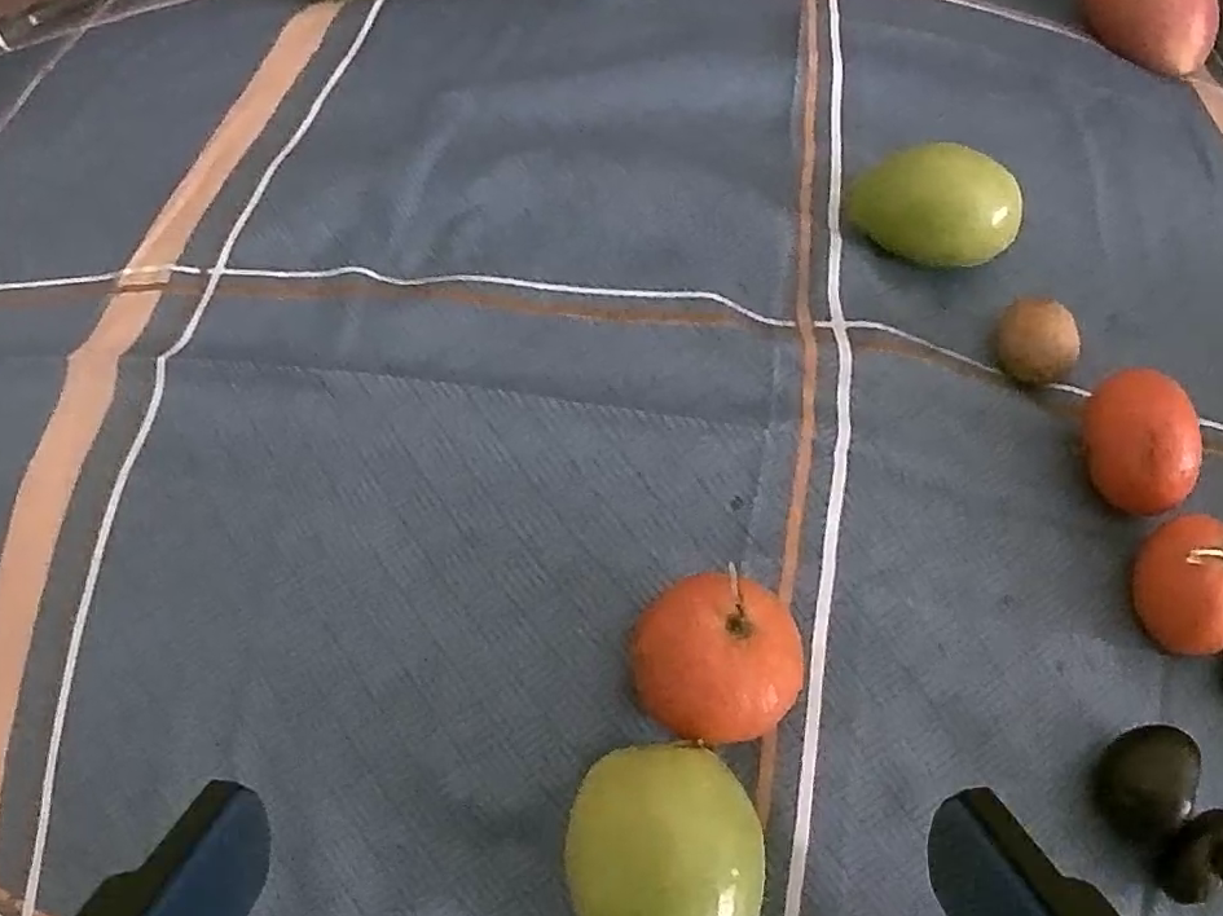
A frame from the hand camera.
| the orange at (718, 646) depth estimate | 0.153 m |
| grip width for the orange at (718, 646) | 0.035 m |
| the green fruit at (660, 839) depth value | 0.134 m |
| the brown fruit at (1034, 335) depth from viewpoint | 0.186 m |
